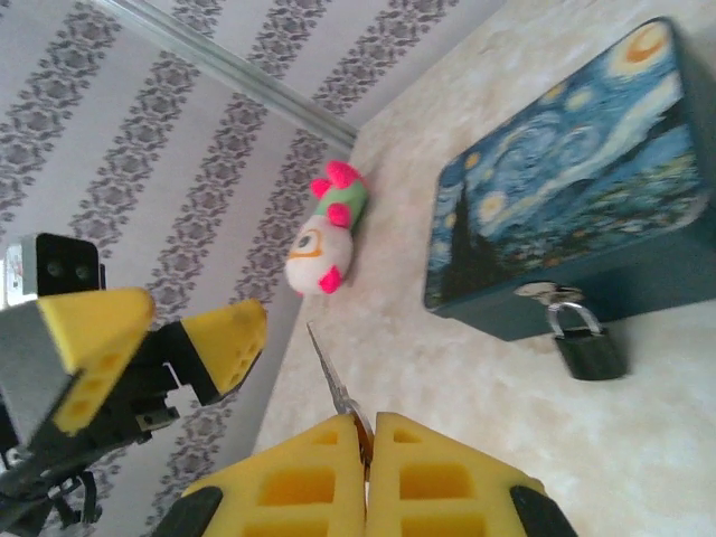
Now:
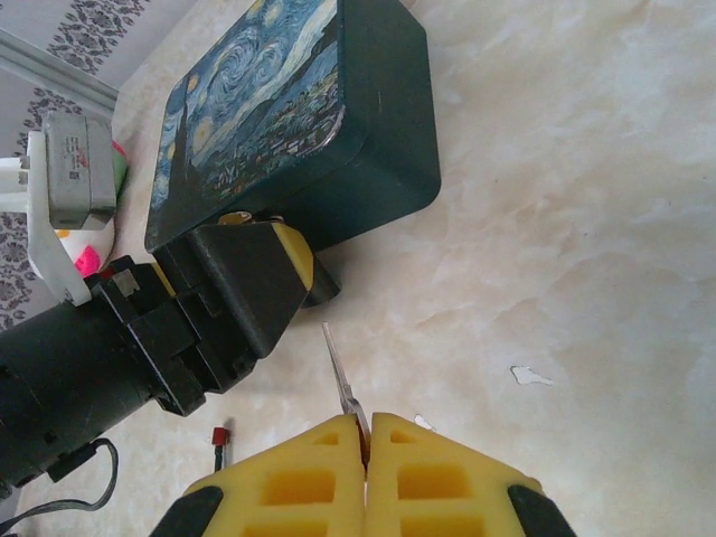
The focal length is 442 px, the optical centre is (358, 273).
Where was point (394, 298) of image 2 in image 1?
[701, 377]
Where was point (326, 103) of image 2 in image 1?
[679, 185]
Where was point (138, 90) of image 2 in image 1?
[379, 131]
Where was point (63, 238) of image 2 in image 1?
[315, 257]
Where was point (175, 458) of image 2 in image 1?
hidden
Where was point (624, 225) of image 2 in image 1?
out of view
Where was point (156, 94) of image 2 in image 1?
[399, 136]
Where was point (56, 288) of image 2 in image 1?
moved
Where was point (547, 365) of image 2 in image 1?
out of view
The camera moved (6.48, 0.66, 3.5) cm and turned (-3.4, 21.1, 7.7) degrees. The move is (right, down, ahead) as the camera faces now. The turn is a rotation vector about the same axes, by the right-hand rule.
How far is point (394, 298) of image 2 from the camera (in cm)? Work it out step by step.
Match in image 1: (701, 377)
Lens distortion: small
Corrected for the turn = (701, 377) rotated by (3.4, -21.1, -7.7) degrees = (496, 305)
Parallax in x = 496 - 394 = 102 px
Pixels from centre = 496 - 358 = 138 px
Depth = (focal length * move right - pixels from centre * move ahead) / parallax = (442 * 6.48 - 138 * 3.5) / 102 = (2864.16 - 483) / 102 = 2381.16 / 102 = 23.3 cm
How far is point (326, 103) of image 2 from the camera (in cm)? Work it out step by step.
Match in image 1: (679, 185)
Lens distortion: small
Corrected for the turn = (679, 185) rotated by (3.4, -21.1, -7.7) degrees = (465, 147)
Parallax in x = 465 - 326 = 139 px
Pixels from centre = 465 - 358 = 107 px
Depth = (focal length * move right - pixels from centre * move ahead) / parallax = (442 * 6.48 - 107 * 3.5) / 139 = (2864.16 - 374.5) / 139 = 2489.66 / 139 = 17.9 cm
